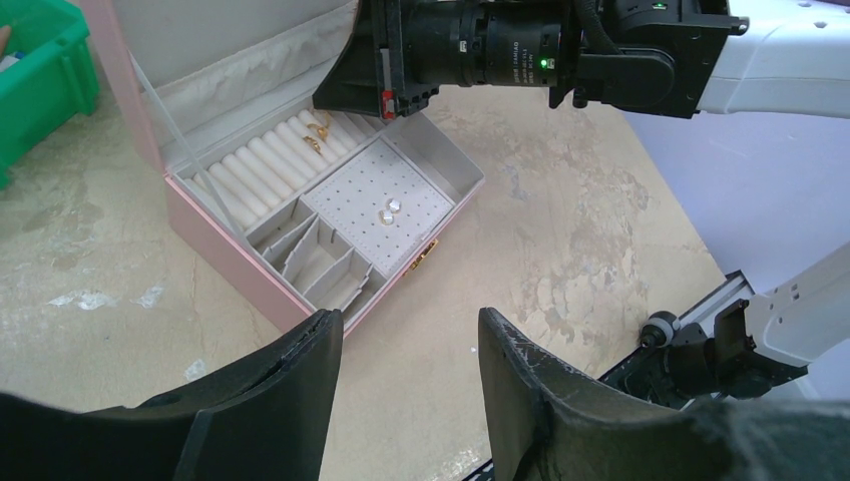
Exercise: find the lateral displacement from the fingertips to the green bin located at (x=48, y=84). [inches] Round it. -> Something like 11 in left.
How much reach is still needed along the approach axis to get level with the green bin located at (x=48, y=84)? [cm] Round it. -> About 21 cm, forward only.
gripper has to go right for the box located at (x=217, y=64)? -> nope
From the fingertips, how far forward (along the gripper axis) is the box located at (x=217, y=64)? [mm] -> 213 mm ahead.
